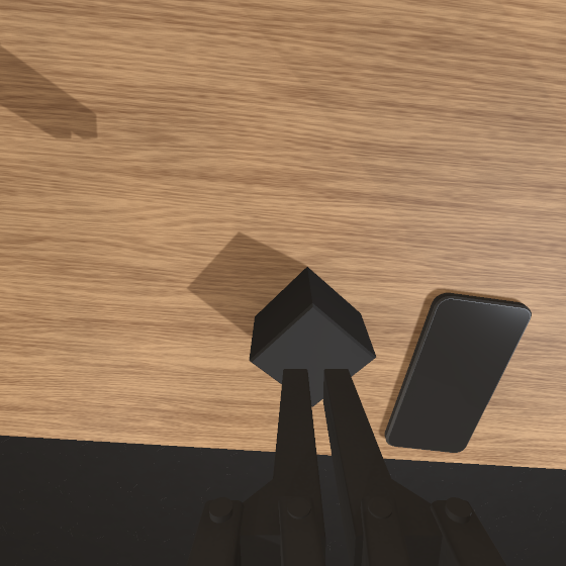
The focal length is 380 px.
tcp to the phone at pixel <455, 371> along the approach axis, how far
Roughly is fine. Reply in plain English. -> In the gripper's forward direction, the gap from the tips to the phone at pixel <455, 371> measures 6 in.
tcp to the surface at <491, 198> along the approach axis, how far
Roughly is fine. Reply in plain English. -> In the gripper's forward direction, the gap from the tips to the surface at <491, 198> measures 5 in.
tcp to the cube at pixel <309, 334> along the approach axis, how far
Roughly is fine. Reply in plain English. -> In the gripper's forward direction, the gap from the tips to the cube at pixel <309, 334> measures 4 in.
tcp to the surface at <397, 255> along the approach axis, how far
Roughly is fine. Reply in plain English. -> In the gripper's forward direction, the gap from the tips to the surface at <397, 255> measures 6 in.
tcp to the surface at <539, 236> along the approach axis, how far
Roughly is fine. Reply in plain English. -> In the gripper's forward direction, the gap from the tips to the surface at <539, 236> measures 6 in.
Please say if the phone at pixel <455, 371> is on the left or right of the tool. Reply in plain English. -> Measured against the claw, the phone at pixel <455, 371> lies right.
